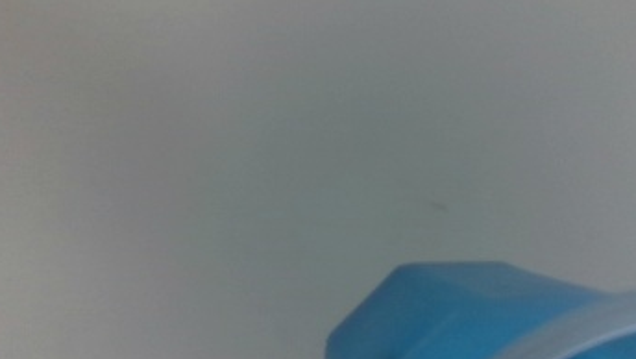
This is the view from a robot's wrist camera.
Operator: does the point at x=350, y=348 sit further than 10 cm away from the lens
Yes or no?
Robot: yes
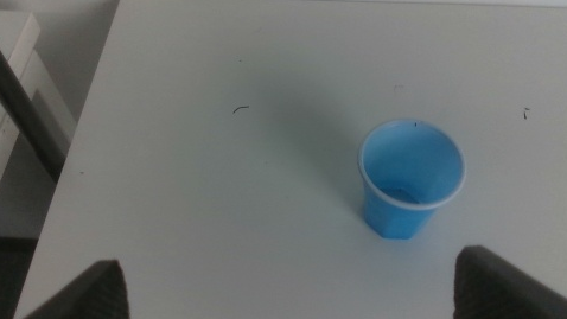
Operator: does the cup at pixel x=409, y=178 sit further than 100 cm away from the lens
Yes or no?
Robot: no
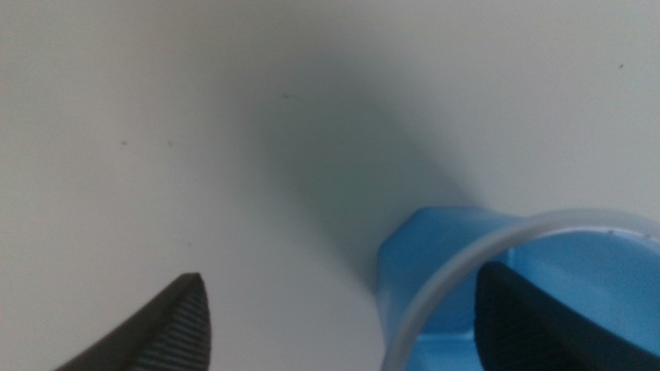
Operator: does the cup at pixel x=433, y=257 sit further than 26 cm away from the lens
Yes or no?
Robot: no
